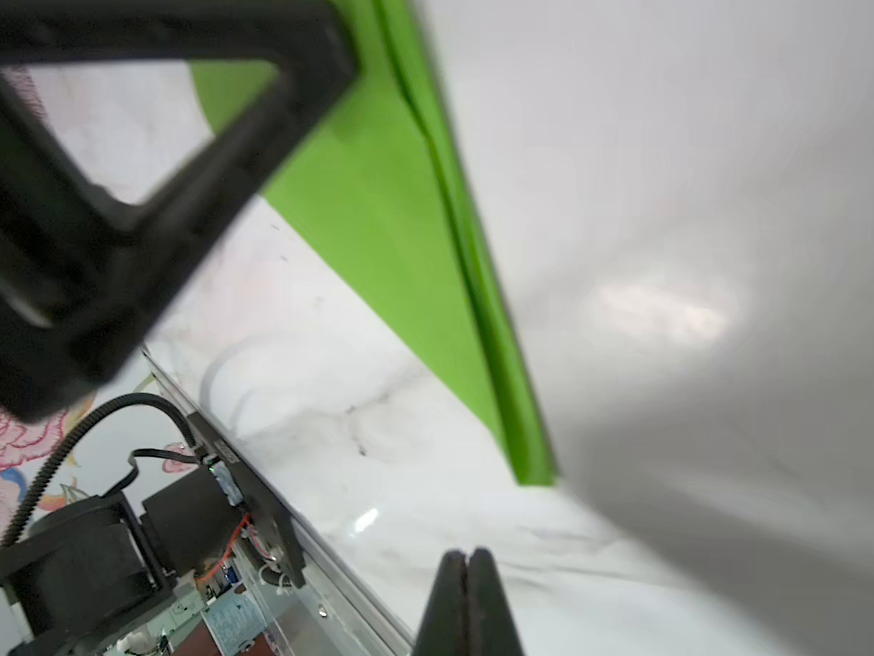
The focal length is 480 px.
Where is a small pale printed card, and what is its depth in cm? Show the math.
Position in the image: (237, 625)
Opposite edges: (218, 596), (250, 645)
Span in the image = √((250 − 218)² + (645 − 596)²) = 59 px
Physical span ≈ 8.4 cm
Depth = focal length × physical span ÷ span in the image = 480 × 8.4 ÷ 59 = 68.3 cm
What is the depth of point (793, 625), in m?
0.076
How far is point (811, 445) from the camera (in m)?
0.063
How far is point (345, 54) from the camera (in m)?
0.095
